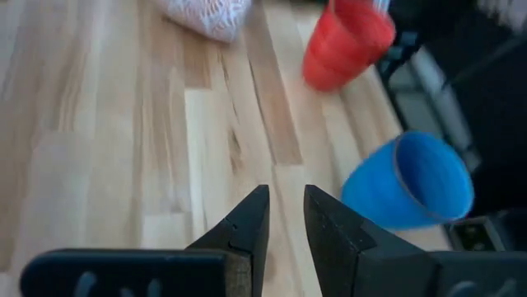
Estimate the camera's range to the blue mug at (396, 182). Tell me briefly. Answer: The depth of the blue mug at (396, 182) is 22.4 cm.
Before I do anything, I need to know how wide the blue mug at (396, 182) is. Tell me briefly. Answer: The blue mug at (396, 182) has a width of 8.3 cm.
